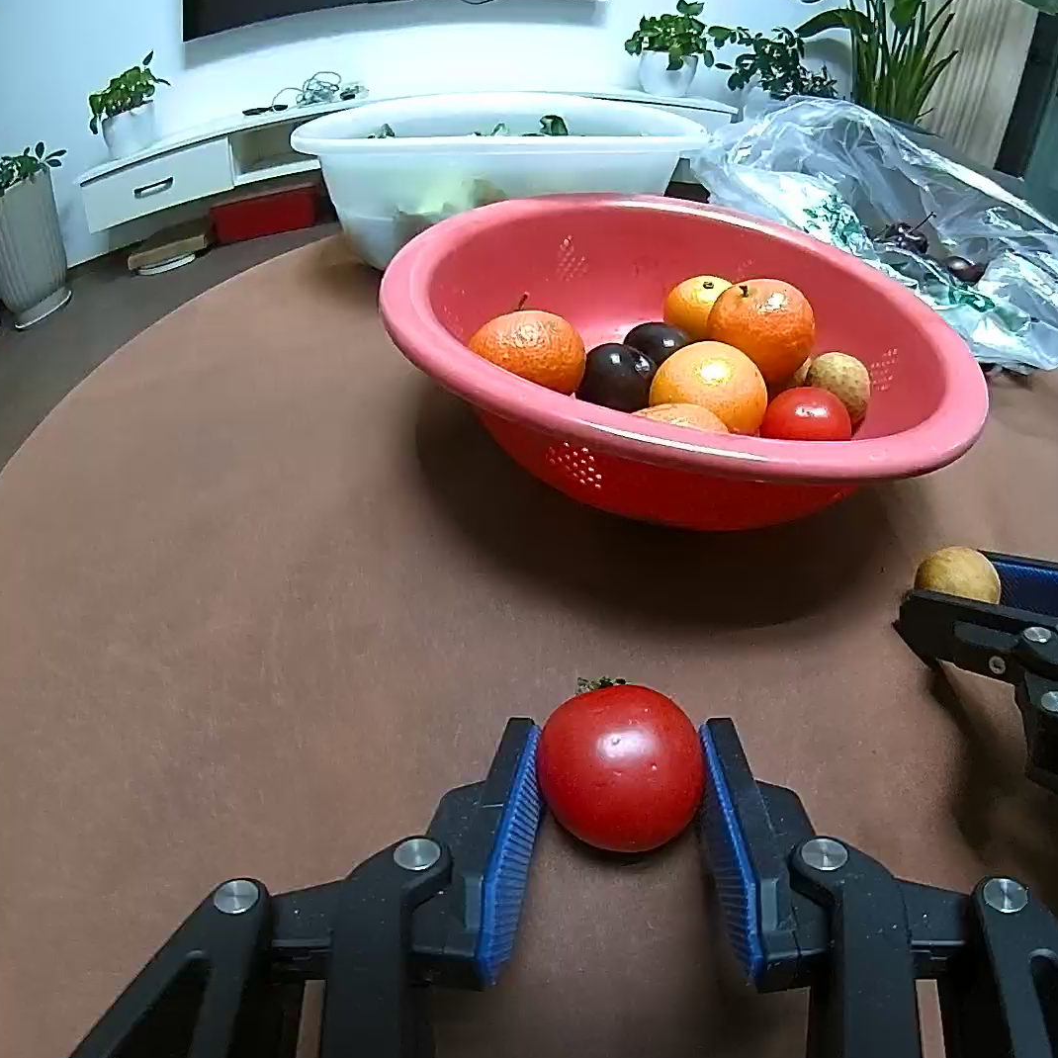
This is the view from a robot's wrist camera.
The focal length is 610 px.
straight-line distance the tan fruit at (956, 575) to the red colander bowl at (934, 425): 5 cm
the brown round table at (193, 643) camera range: 14 cm
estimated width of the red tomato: 3 cm
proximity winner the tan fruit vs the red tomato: the red tomato
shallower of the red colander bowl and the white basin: the red colander bowl
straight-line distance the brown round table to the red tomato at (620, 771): 12 cm
